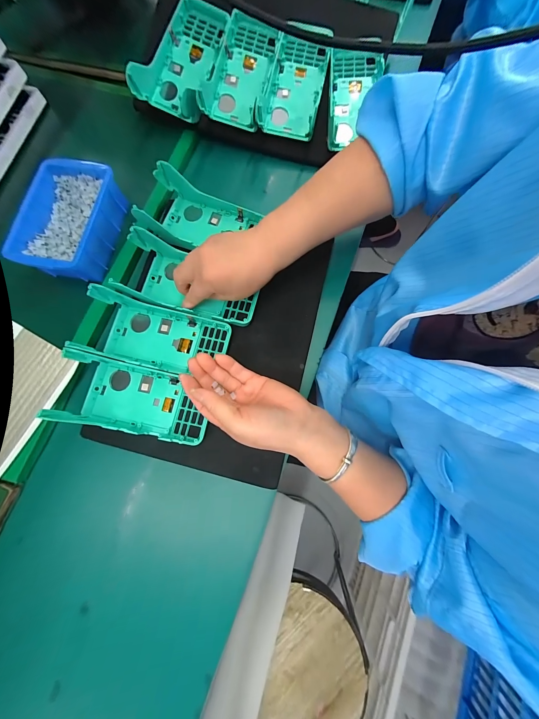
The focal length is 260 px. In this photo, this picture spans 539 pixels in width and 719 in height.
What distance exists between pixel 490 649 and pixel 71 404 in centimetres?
45.1

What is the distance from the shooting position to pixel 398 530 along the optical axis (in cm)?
24.1

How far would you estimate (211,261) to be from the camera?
270mm

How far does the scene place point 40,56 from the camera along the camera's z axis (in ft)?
1.512

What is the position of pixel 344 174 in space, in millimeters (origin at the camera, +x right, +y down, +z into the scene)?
(73, -178, 244)

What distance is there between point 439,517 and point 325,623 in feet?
1.423

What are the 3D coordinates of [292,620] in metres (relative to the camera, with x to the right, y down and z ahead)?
(0.046, 0.496, 0.512)

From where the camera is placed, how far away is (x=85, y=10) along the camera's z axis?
49.0cm

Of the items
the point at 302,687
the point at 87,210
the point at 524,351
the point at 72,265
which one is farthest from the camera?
the point at 302,687

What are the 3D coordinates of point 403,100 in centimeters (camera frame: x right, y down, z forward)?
(11.8, -22.7, 22.0)

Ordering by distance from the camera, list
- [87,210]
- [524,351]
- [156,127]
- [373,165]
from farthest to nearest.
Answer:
[156,127]
[87,210]
[373,165]
[524,351]

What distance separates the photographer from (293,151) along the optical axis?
38.3 centimetres

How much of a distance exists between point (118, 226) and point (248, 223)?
0.597 ft

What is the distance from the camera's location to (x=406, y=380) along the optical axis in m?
0.175

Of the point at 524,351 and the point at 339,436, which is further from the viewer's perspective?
the point at 339,436

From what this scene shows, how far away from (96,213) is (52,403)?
241 mm

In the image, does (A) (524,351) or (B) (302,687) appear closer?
(A) (524,351)

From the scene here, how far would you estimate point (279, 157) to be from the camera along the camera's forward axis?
399 mm

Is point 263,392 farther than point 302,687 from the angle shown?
No

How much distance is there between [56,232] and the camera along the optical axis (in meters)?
0.350

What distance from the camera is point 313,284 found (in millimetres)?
343

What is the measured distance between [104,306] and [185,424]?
7.53 inches

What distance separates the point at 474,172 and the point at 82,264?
41.7cm
